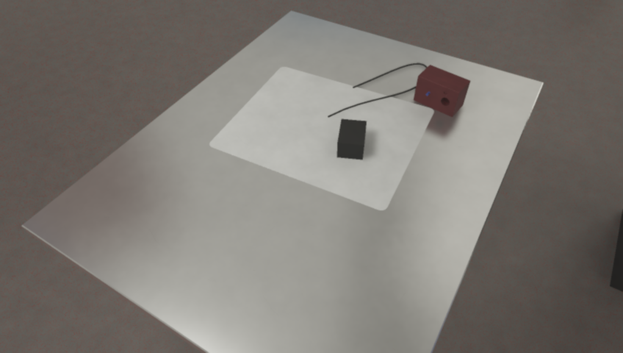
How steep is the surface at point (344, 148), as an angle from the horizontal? about 90 deg
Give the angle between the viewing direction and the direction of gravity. about 41 deg
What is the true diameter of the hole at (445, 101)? about 2 centimeters
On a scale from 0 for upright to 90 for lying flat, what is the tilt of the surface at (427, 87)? about 0 deg
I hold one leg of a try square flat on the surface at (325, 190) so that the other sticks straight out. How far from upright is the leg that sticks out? about 1 deg
